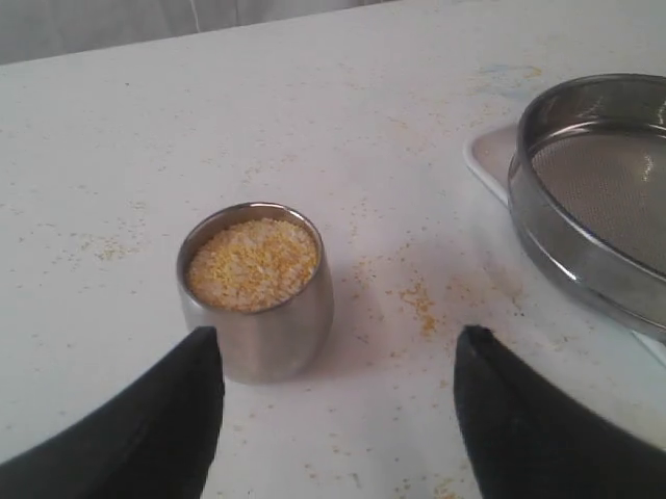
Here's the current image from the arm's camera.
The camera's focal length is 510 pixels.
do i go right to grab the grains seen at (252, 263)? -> No
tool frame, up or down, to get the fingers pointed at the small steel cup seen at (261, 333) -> Down
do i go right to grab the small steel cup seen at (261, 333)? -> No
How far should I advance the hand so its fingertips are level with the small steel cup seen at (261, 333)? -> 9.3 centimetres
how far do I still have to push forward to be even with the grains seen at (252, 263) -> 11.4 centimetres
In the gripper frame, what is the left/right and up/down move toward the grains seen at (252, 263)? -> 3.8 centimetres to the left and 2.7 centimetres down
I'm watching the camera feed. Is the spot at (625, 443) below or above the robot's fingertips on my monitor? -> Below
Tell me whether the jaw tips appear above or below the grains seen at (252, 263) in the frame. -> Below
